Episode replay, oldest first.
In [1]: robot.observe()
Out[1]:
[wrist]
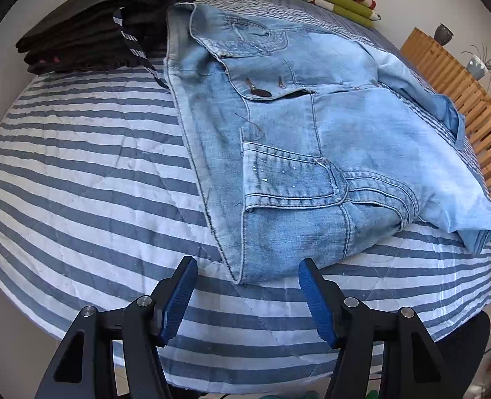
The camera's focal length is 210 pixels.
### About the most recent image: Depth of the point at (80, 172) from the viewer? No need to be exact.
5 in

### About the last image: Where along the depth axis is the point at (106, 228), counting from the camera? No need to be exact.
5 in

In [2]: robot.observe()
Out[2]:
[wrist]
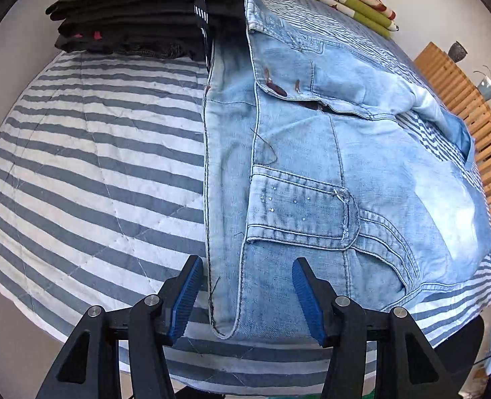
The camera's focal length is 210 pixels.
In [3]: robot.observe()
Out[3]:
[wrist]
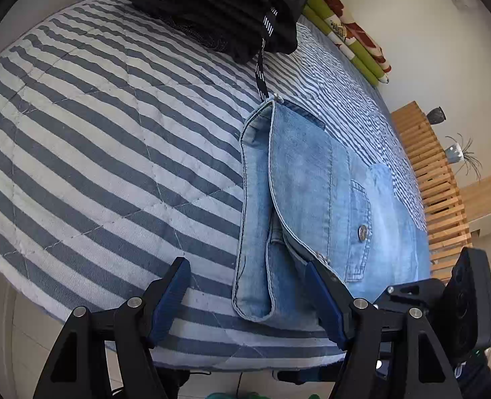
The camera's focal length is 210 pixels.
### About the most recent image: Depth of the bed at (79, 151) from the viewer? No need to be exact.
5 in

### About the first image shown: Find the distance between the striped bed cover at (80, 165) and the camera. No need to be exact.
5 in

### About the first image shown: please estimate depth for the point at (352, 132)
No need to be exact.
7 in

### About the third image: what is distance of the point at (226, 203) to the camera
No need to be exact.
7 in

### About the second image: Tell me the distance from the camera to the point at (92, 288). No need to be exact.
4 in

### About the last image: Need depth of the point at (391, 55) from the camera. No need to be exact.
43 in

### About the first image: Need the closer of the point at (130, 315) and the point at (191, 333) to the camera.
The point at (130, 315)

